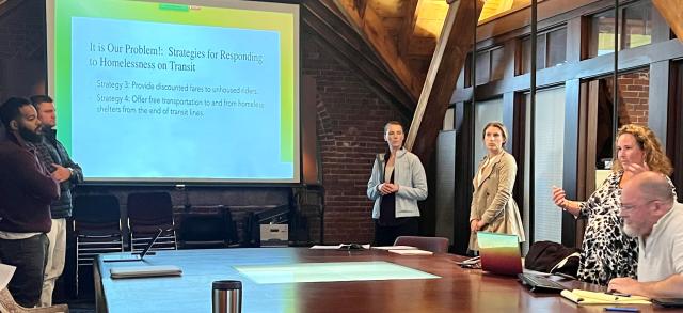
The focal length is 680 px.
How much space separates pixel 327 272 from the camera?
265 cm

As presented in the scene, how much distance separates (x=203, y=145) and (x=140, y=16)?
126 centimetres

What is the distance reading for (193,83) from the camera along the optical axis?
609 cm

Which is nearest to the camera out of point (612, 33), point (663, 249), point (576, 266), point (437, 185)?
point (663, 249)

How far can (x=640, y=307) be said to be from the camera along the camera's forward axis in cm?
192

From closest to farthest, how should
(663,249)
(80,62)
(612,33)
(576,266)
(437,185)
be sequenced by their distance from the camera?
(663,249) → (576,266) → (612,33) → (80,62) → (437,185)

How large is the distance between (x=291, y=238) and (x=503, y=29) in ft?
9.40

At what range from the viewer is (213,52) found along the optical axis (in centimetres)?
616

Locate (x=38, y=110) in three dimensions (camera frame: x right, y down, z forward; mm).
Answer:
(-2097, -318, 4727)

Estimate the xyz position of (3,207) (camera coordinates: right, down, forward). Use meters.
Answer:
(-1.77, 0.27, 3.57)

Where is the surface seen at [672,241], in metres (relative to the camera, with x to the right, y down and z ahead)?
(1.08, 0.28, 2.23)

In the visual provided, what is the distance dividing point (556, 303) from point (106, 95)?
15.7 feet

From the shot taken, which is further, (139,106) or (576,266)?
(139,106)

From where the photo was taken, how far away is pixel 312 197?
6.96m

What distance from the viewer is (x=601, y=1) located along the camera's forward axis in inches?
191

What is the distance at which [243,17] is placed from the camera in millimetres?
6238

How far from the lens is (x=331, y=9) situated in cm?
689

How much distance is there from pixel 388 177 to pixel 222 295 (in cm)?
380

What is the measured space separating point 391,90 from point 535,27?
101 inches

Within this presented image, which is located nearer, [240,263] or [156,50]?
[240,263]

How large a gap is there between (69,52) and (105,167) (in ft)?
3.31

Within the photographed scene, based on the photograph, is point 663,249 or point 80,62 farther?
point 80,62

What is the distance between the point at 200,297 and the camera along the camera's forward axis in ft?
6.82
